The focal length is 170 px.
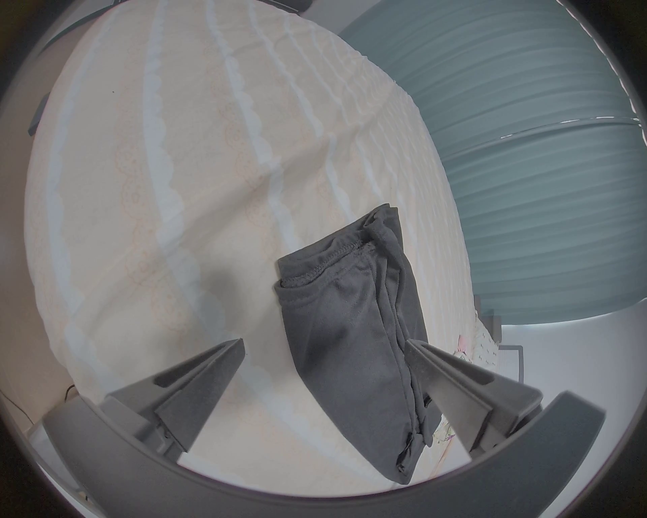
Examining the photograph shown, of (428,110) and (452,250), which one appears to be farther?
(428,110)

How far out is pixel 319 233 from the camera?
152 mm

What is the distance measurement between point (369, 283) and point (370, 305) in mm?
23

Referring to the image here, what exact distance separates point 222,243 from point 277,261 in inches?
1.54

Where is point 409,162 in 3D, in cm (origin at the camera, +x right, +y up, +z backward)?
(20.7, 22.8, -35.8)

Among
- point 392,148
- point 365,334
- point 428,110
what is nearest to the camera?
point 365,334

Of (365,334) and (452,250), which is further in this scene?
(452,250)

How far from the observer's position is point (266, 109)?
127mm

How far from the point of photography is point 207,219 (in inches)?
3.66

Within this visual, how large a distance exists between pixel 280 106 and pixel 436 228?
0.460 metres

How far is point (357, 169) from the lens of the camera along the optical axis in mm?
202

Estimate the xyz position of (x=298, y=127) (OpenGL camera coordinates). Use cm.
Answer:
(-2.3, 13.1, -14.9)

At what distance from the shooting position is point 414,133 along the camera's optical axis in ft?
1.663

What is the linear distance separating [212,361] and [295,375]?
0.072m

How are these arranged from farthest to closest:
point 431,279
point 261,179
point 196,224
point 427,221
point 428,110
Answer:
point 428,110
point 427,221
point 431,279
point 261,179
point 196,224

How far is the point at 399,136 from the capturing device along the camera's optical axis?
0.360 m

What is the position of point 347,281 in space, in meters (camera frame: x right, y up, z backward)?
(0.023, -0.021, -0.158)

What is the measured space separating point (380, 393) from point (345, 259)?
0.532ft

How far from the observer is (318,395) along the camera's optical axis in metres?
0.120

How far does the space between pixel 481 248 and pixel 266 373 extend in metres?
1.767

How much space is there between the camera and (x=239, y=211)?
0.350 feet

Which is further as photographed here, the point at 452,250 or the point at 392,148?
the point at 452,250

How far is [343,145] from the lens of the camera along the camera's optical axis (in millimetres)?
186
